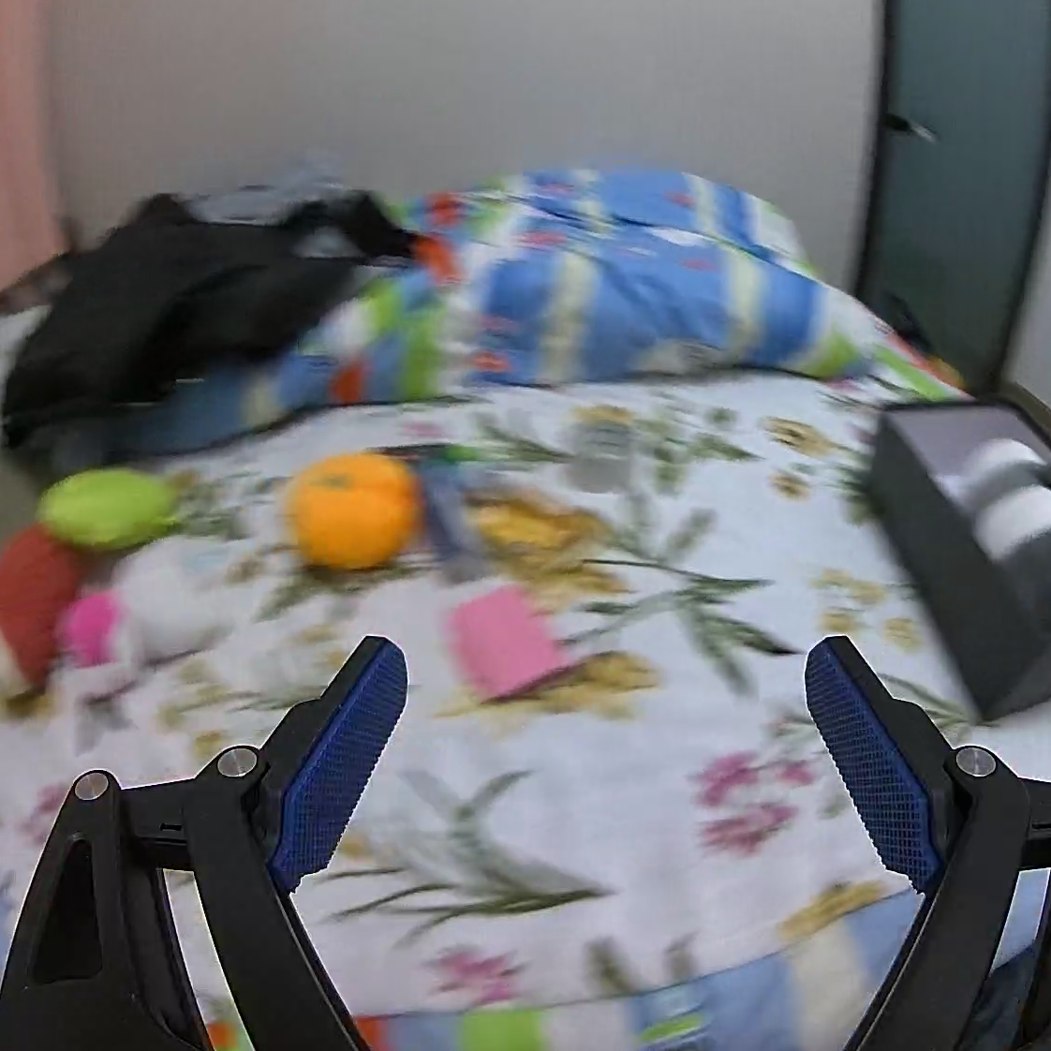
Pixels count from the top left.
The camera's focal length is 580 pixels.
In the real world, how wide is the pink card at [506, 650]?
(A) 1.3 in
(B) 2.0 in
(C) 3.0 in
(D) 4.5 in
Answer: (C) 3.0 in
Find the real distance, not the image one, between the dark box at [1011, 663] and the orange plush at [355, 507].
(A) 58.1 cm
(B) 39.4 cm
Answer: (A) 58.1 cm
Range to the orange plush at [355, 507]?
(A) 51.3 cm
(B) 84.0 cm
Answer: (A) 51.3 cm
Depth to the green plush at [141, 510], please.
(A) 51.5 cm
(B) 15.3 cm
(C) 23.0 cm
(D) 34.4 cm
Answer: (A) 51.5 cm
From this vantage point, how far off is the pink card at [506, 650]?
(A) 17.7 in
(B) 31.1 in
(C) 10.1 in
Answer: (A) 17.7 in
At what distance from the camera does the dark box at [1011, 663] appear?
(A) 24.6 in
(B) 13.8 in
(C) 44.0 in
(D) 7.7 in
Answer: (B) 13.8 in
